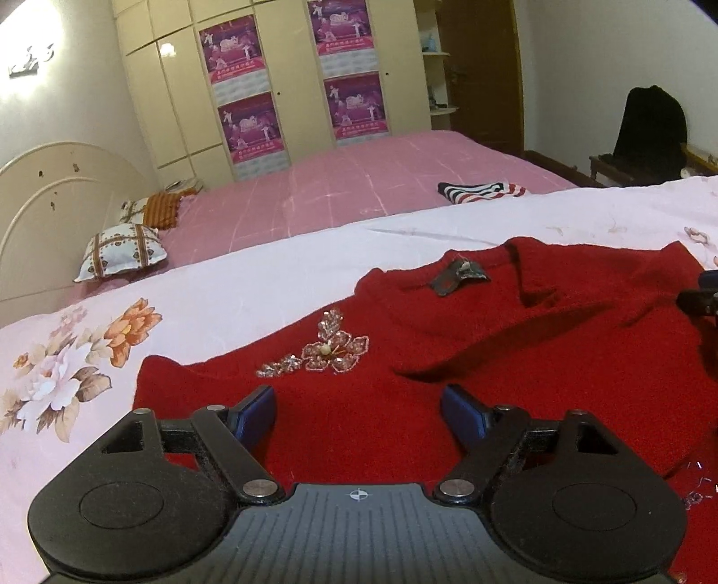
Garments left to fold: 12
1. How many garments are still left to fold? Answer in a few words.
12 garments
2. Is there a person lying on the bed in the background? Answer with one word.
No
3. How far does the spot at pixel (265, 166) sit from the wardrobe doors at pixel (296, 77)?
around 0.66 m
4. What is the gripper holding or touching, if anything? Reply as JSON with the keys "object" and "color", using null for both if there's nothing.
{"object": "garment", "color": "red"}
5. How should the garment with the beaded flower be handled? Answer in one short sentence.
Grip it by the plain fabric so the beads don't snag or come loose.
